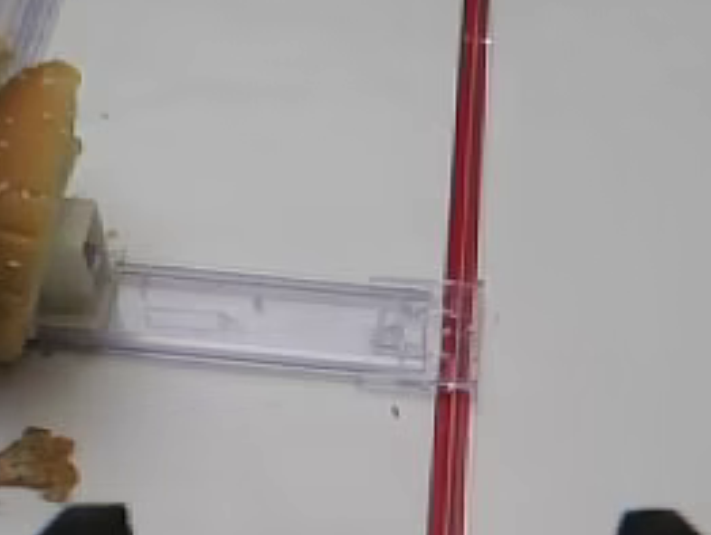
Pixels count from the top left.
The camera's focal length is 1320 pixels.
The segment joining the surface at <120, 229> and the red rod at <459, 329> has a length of 5 in.
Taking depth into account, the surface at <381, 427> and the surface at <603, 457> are 3 in apart.
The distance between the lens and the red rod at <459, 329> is 16 in.
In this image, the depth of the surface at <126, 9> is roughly 20 in.
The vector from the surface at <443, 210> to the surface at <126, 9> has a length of 6 in.
